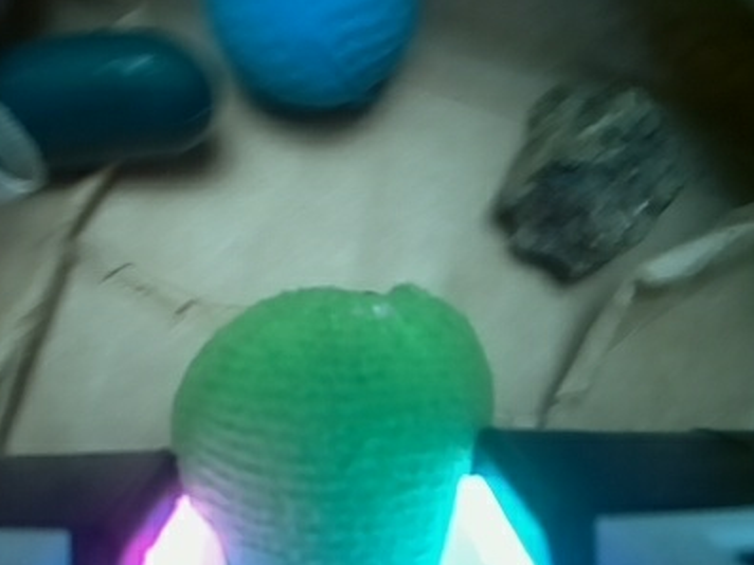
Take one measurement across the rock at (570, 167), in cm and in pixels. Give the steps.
Physical span ≈ 3.2 cm
Endpoints: (525, 140), (655, 218)
Apparent span = √((655 − 525)² + (218 − 140)²) = 152 px
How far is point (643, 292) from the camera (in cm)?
12.4
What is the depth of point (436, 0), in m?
0.14
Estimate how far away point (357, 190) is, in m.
0.14
